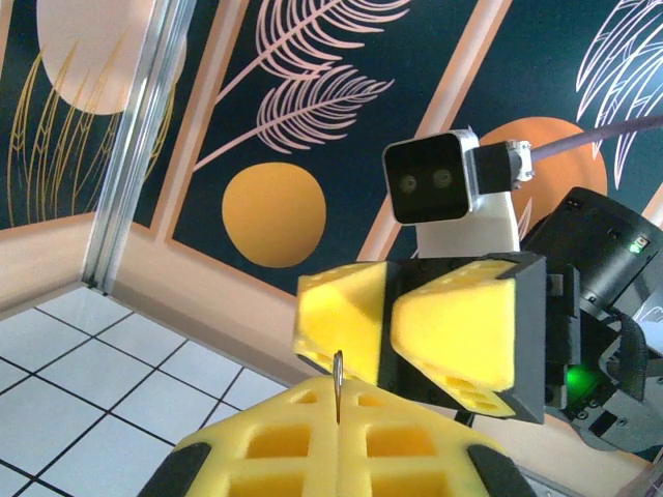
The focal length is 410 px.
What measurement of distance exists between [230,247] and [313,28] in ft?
1.212

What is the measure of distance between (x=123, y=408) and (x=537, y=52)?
2.336 ft

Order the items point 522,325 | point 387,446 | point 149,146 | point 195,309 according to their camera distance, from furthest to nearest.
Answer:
point 195,309
point 149,146
point 522,325
point 387,446

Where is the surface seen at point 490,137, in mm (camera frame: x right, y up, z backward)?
(237, 167, -600)

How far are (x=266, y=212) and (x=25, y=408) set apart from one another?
0.404 meters

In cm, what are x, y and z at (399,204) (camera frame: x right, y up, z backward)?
(3.6, 2.4, -21.2)

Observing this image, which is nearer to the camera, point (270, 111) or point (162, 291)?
point (270, 111)

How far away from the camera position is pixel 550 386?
0.167 meters

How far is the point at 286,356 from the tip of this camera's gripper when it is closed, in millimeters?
666

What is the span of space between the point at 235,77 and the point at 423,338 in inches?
24.39

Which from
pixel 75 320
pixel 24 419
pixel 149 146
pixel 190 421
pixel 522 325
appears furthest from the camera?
pixel 149 146

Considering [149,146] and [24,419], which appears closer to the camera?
[24,419]

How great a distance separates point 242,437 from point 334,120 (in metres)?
0.608

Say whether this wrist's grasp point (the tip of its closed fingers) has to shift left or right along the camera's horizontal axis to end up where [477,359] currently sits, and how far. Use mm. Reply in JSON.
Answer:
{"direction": "right", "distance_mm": 41}

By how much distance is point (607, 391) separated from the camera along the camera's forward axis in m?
0.235

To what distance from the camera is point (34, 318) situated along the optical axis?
1.827ft

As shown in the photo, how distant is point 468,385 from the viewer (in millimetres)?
125

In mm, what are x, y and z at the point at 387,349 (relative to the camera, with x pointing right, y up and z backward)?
(27, -45, -188)

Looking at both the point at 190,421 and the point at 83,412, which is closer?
the point at 83,412

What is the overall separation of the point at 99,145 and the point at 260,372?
429 millimetres

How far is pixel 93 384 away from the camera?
1.630 ft

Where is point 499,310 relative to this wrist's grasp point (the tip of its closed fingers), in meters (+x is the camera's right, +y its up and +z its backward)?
(0.048, 0.017, -0.026)

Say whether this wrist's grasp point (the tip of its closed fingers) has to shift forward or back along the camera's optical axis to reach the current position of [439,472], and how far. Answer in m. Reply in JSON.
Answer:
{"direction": "back", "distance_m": 0.035}

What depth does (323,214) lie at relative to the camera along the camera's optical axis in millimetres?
667

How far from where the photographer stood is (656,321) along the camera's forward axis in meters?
0.578

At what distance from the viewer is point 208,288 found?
72.6 cm

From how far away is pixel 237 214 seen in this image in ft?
2.258
